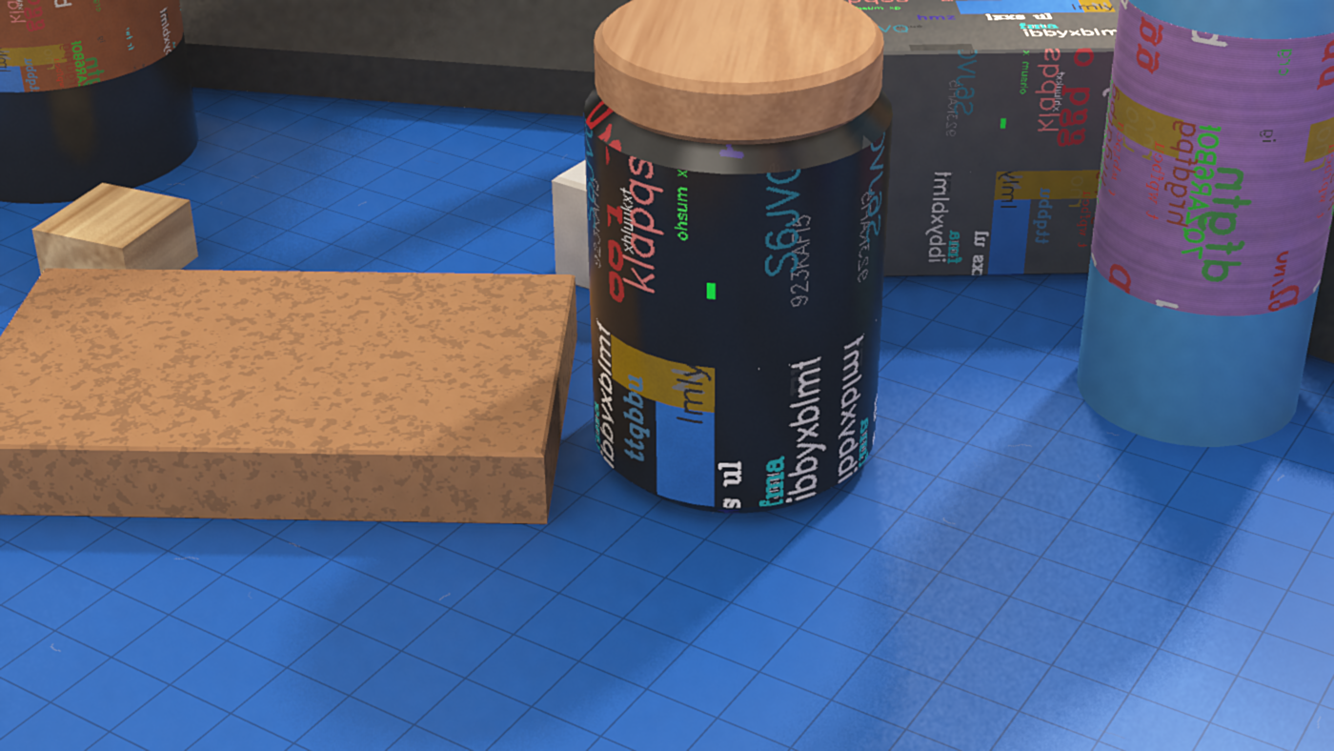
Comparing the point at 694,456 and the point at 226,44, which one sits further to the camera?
the point at 226,44

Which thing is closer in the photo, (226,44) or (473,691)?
(473,691)

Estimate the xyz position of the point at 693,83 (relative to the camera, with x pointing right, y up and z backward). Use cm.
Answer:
(0.6, 6.5, -44.0)

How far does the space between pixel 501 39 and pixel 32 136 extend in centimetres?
17.3

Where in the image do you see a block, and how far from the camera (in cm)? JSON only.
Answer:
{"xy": [118, 232], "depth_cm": 59.4}

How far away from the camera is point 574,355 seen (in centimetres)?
56.6

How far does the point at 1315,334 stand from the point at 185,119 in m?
0.378

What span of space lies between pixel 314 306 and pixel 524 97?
0.184m

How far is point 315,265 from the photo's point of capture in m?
0.617

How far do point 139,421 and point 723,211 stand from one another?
0.533 ft

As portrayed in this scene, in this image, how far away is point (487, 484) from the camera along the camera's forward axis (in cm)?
49.0

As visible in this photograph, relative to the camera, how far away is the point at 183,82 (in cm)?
67.7

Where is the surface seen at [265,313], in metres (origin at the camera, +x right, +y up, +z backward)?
(-0.111, 0.017, -0.547)

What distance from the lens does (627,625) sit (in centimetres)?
46.2

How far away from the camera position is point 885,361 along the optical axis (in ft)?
1.850

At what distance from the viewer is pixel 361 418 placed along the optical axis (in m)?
0.500

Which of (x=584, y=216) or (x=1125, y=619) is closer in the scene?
(x=1125, y=619)

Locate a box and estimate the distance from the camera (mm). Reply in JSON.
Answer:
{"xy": [286, 395], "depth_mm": 510}

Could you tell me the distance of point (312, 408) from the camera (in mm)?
504
